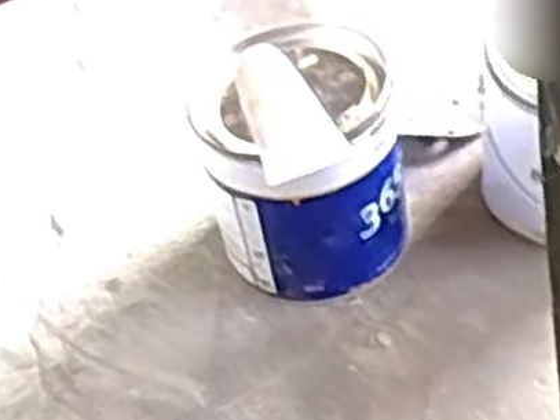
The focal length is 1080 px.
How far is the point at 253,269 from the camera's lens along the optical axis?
833 millimetres

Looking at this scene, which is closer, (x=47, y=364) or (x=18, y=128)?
(x=47, y=364)

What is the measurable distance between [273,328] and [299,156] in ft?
0.587

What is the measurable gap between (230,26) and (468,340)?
1.476 feet

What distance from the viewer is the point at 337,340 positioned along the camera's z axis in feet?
2.660

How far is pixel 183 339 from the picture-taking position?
33.02 inches

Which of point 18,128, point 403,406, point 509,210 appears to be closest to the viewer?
point 403,406

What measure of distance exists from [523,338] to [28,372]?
0.378 m

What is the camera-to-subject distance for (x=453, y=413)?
74.5cm

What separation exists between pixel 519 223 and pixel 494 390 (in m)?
0.150

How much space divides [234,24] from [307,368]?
1.386ft

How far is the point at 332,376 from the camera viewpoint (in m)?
0.799

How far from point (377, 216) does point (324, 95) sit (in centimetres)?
9.8

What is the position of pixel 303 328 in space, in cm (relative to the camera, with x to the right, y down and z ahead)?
(1.8, 9.0, 82.8)

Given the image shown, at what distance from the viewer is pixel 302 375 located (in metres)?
0.798

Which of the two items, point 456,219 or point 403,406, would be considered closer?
point 403,406

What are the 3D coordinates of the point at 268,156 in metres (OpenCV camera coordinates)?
(-0.007, -0.035, 0.716)

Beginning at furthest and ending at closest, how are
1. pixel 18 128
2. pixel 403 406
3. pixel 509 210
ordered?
pixel 18 128
pixel 509 210
pixel 403 406

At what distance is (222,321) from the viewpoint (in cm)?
84.7

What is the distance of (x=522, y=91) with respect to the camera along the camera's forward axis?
77.8cm

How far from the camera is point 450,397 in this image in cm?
75.1

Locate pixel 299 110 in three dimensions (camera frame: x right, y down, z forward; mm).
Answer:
(13, -67, 738)
